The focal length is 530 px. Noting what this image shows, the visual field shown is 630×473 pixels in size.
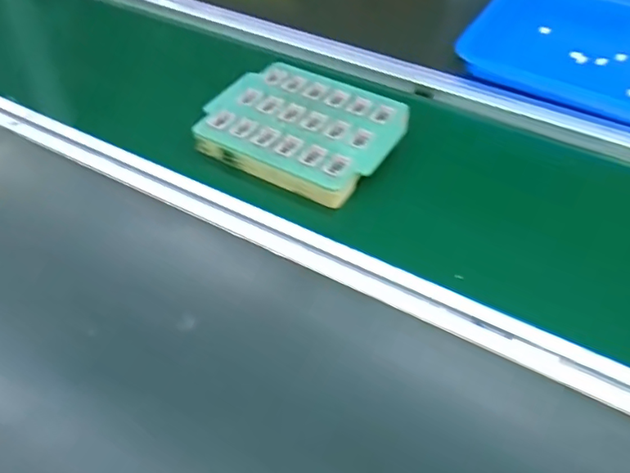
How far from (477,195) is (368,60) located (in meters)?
0.313

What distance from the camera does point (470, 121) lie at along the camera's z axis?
0.635 m

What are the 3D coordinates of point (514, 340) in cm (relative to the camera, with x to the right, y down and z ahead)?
(17.5, 9.1, 46.8)

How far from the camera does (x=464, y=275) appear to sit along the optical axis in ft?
2.080

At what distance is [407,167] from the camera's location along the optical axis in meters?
0.632

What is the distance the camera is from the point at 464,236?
0.633 meters

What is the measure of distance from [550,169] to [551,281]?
0.126m

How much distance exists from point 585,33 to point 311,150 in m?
0.505

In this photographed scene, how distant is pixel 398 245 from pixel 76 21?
1.199 meters

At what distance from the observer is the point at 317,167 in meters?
0.587

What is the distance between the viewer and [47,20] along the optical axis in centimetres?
138.6

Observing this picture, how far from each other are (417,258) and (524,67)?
32.4cm

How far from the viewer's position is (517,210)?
61.6 centimetres

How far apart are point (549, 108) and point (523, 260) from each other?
22.3cm

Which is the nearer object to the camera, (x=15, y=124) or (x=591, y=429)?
(x=591, y=429)

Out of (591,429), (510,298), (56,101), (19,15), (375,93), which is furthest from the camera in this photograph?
(56,101)

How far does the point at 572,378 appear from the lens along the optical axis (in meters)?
0.441

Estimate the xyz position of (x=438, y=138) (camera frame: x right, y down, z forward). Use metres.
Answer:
(0.145, -0.115, 0.628)

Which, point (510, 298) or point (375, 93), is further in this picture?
point (375, 93)

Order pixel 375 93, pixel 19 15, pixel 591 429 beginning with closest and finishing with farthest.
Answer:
pixel 591 429 → pixel 375 93 → pixel 19 15

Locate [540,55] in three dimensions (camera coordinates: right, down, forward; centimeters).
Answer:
(32.2, -25.9, 76.3)

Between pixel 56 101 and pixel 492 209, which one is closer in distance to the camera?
pixel 492 209

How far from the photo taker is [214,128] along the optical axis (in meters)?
0.632
